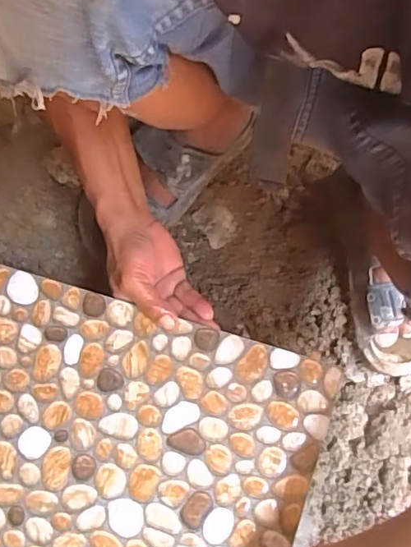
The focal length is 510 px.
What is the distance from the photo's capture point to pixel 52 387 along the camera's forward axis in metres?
0.467

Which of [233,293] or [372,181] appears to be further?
[233,293]

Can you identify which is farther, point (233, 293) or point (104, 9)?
point (233, 293)

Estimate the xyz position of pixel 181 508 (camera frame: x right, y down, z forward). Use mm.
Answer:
(-22, 215, 436)

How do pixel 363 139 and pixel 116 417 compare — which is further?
pixel 116 417

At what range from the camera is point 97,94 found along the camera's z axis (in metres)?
0.303

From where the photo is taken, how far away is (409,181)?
31.4 centimetres

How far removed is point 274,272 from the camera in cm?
62.0

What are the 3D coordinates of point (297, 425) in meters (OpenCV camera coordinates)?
(0.083, 0.139, 0.449)

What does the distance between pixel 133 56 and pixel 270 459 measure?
1.114ft

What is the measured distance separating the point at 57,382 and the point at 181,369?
12.0 cm

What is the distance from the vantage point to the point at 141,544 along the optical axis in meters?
0.430

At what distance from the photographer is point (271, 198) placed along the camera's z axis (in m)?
0.659

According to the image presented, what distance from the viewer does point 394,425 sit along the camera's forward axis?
21.20 inches

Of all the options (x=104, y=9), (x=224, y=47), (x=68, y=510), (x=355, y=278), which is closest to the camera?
(x=104, y=9)

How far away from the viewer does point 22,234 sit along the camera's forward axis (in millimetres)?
619

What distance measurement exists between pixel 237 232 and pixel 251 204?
43 millimetres

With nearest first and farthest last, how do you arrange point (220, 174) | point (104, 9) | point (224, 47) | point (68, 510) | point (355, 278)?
1. point (104, 9)
2. point (224, 47)
3. point (68, 510)
4. point (355, 278)
5. point (220, 174)

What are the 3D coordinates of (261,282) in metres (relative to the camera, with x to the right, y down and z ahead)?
(0.065, 0.013, 0.606)

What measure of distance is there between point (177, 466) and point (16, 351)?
0.622 ft

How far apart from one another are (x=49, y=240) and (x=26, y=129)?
14.7 centimetres

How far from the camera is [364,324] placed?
553 millimetres

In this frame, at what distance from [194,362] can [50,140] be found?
13.96 inches
